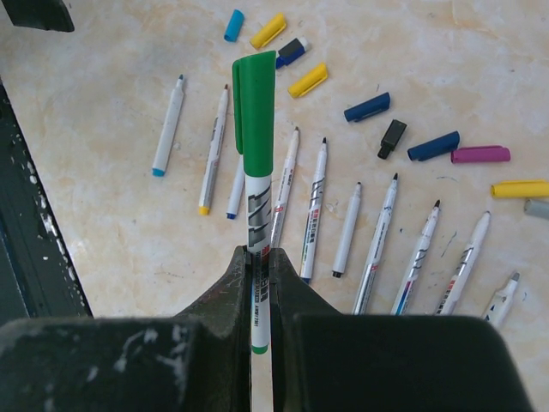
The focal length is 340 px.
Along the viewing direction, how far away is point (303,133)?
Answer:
~32.0 centimetres
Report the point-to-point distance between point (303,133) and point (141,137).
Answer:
~17.7 centimetres
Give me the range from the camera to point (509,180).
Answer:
~27.3 centimetres
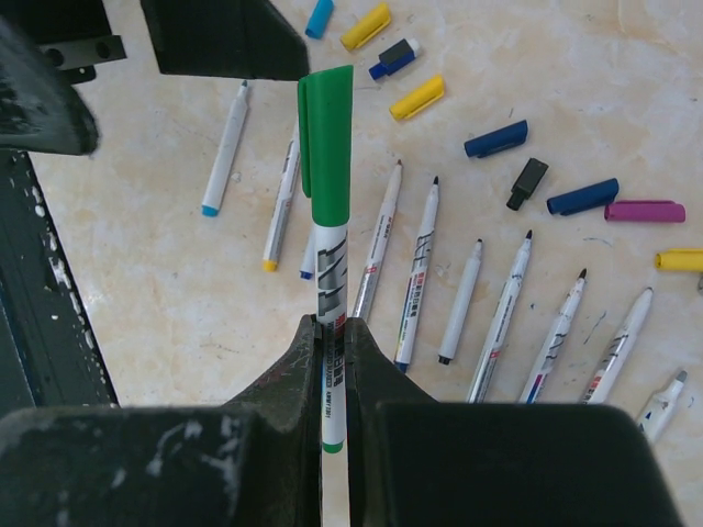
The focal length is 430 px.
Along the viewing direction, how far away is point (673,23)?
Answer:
~28.0 centimetres
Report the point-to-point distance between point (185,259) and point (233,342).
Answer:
~7.7 centimetres
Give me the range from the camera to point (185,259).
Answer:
~33.6 centimetres
